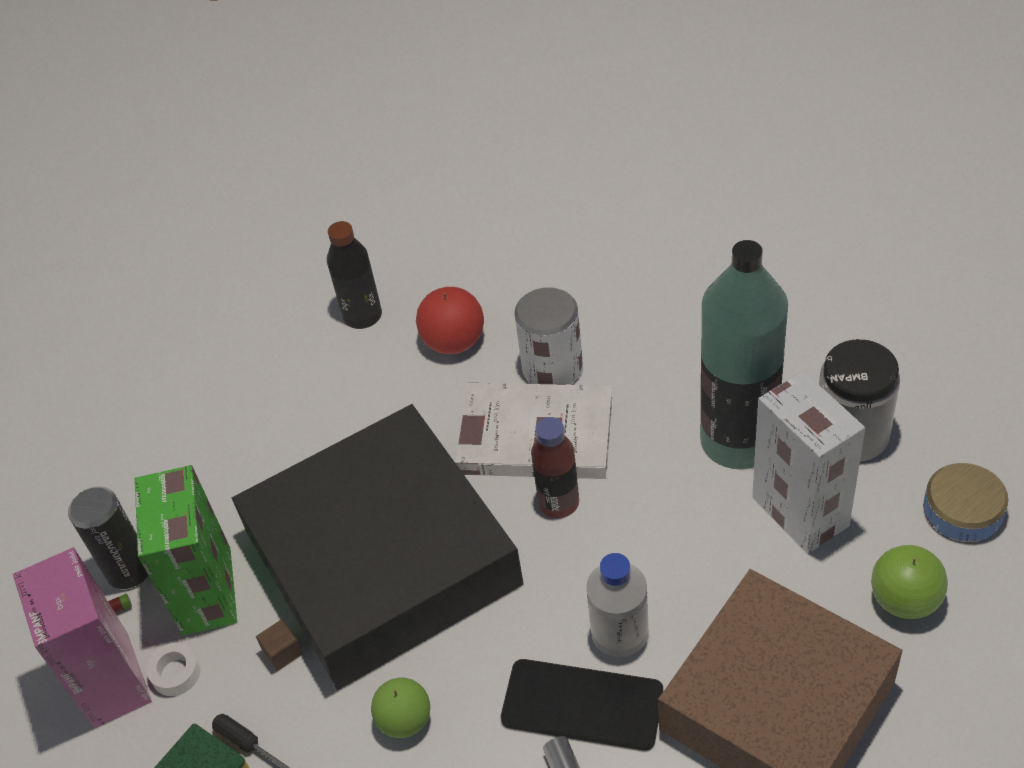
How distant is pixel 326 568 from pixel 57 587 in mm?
271

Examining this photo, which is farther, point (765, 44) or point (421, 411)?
point (765, 44)

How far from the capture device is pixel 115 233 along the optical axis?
196.4 cm

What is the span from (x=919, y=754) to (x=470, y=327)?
2.304 ft

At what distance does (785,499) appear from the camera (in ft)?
4.996

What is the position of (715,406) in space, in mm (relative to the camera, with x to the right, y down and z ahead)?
(221, 24, 1551)

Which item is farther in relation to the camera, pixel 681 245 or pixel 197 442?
pixel 681 245

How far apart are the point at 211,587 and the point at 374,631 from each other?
0.183 meters

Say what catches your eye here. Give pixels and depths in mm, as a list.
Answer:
- block (279, 645): 1499 mm
- box (185, 550): 1437 mm

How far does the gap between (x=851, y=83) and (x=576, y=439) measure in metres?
0.733

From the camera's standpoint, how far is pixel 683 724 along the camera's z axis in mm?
1386

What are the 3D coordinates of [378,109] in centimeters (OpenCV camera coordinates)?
(-19.4, -39.9, 207.5)

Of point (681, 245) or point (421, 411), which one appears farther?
point (681, 245)

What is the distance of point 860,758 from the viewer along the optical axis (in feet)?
4.581

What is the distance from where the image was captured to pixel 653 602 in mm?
1526

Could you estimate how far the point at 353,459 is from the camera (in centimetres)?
159.0

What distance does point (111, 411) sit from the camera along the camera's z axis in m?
1.765

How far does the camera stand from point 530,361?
5.527ft
